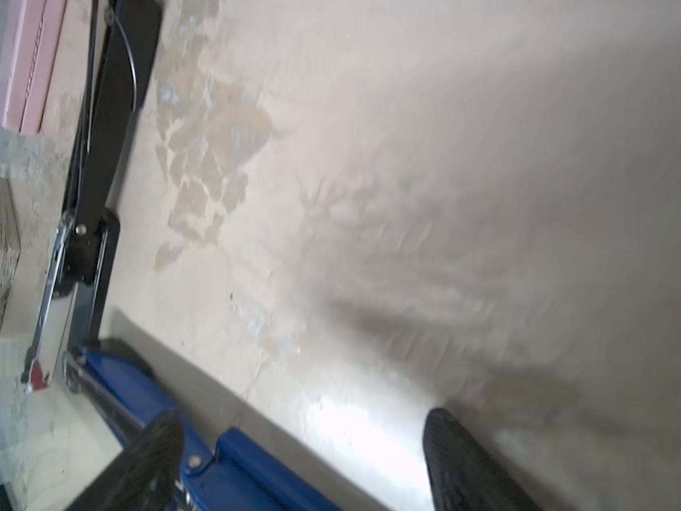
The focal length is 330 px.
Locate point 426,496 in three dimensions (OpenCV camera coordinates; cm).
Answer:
(2.5, 6.8, 10.8)

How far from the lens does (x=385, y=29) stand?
111mm

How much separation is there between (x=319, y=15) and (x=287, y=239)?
0.082 metres

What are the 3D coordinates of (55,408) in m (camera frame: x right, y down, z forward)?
(-0.286, 0.144, 0.310)

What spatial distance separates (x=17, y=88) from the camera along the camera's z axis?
0.969 feet

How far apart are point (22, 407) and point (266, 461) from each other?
45.3 cm

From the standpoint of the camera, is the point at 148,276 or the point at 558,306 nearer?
the point at 558,306

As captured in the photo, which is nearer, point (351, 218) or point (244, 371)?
point (351, 218)

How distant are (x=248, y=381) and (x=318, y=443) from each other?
41mm

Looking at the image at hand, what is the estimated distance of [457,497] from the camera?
85mm

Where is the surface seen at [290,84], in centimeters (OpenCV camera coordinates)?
(-2.1, -6.6, 13.3)

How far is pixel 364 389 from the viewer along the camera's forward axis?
0.389 feet

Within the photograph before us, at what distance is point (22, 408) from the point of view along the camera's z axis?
0.383 m

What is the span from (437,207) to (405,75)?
4.1 centimetres

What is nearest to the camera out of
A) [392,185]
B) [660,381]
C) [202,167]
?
[660,381]

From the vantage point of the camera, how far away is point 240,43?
0.487ft

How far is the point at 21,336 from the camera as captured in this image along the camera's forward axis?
0.386 m

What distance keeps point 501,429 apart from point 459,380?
0.56 inches

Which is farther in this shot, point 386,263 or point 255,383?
point 255,383

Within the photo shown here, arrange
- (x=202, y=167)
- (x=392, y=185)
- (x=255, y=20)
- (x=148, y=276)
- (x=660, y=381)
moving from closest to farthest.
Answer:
1. (x=660, y=381)
2. (x=392, y=185)
3. (x=255, y=20)
4. (x=202, y=167)
5. (x=148, y=276)

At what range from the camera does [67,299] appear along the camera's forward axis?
0.225m

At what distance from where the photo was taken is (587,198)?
85mm
